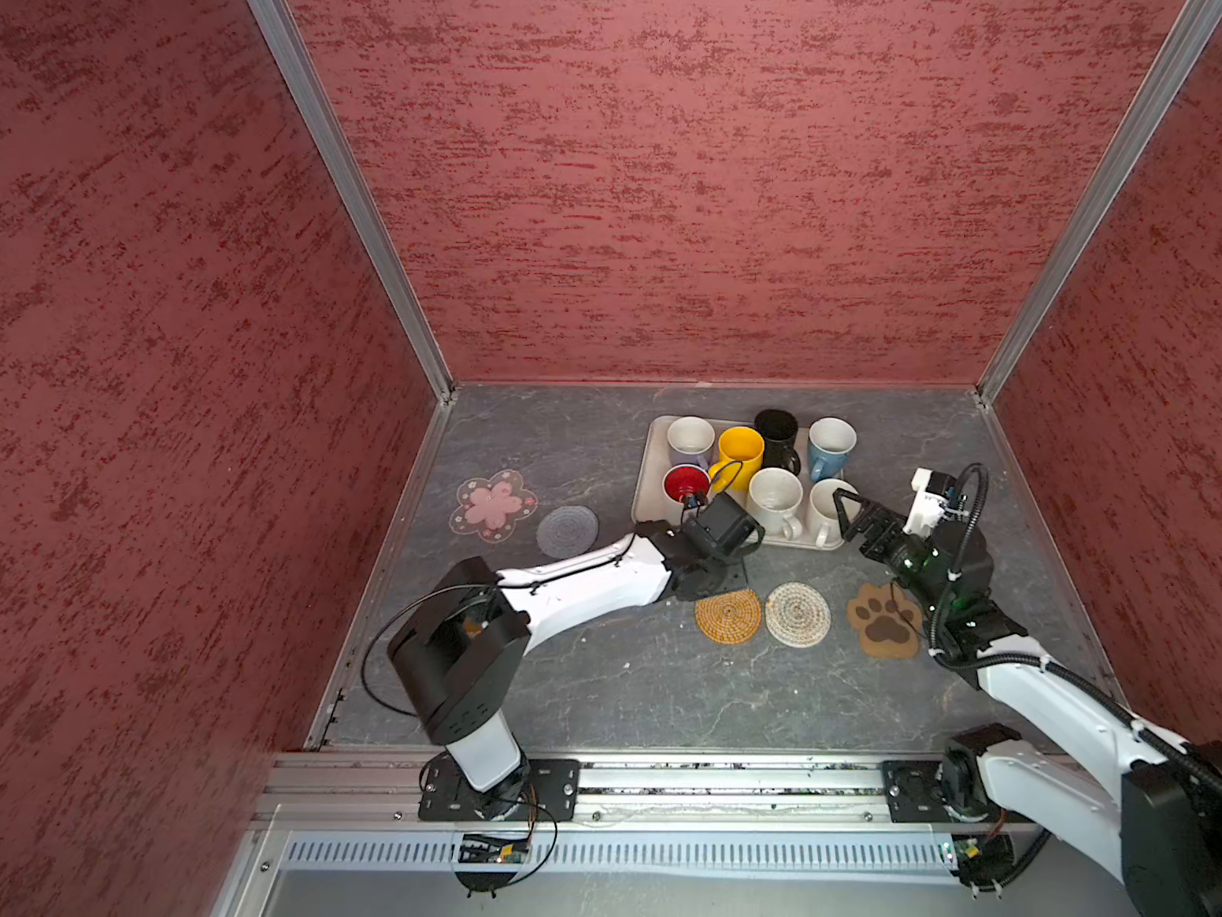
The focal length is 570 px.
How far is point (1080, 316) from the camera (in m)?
0.989
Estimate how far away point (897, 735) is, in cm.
80.6
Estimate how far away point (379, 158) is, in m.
0.901
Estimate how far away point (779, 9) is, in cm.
73.3
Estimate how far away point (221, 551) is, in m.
0.688
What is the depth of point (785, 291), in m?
1.077
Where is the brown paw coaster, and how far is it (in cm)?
(886, 621), 90.5 cm
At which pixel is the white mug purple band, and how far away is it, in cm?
(690, 439), 109.6 cm
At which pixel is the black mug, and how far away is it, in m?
(777, 427), 1.038 m
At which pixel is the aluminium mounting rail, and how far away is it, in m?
(301, 792), 0.778 m
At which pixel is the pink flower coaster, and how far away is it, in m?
(490, 509), 1.049 m
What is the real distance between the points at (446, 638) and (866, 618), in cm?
65.8
